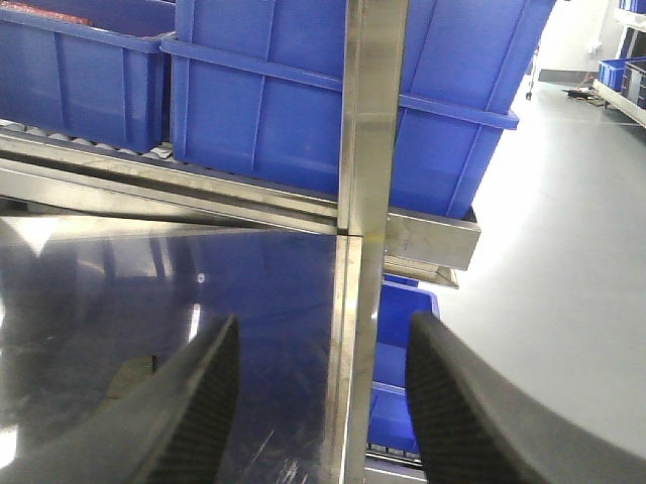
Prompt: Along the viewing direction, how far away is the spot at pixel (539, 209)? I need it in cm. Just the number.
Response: 256.3

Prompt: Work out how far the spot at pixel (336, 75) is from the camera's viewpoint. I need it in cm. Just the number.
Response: 64.7

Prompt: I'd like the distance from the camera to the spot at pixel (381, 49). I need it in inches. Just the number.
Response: 21.4

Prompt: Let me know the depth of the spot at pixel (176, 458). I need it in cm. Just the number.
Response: 7.2

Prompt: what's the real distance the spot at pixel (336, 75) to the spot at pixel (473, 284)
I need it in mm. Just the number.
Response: 1510

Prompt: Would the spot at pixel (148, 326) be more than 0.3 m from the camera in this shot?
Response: yes

